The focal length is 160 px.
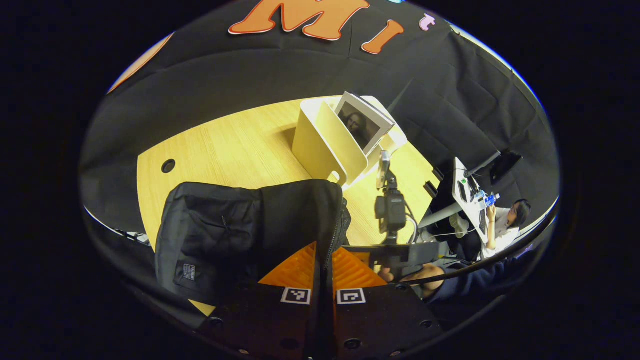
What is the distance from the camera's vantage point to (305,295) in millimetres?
63

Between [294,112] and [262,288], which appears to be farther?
[294,112]

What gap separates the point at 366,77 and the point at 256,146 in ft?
2.072

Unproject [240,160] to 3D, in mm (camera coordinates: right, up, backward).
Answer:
(-229, 74, -421)

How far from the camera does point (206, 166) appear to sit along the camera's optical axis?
0.374 m

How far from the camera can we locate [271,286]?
0.228 ft

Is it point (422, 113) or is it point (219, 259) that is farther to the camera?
point (422, 113)

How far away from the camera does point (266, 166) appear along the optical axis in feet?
1.443

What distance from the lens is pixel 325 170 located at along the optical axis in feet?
1.314

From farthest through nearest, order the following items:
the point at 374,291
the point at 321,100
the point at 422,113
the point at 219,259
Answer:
the point at 422,113
the point at 321,100
the point at 219,259
the point at 374,291

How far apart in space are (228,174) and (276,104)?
1.363 feet

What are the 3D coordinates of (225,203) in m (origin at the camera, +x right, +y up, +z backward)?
(-0.188, -0.046, -0.279)

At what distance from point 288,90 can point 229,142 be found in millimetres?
335

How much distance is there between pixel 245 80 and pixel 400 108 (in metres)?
0.903

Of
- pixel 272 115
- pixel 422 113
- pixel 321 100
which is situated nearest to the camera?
pixel 321 100

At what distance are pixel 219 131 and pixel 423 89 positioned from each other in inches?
41.12

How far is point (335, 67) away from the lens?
507mm

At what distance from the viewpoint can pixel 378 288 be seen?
0.066m

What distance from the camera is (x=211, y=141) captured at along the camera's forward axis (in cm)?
41.6

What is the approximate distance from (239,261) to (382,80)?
0.993m

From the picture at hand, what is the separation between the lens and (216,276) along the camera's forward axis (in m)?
0.207

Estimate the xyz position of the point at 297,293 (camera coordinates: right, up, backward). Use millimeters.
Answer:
(-12, -66, -65)

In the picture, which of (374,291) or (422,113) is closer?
(374,291)
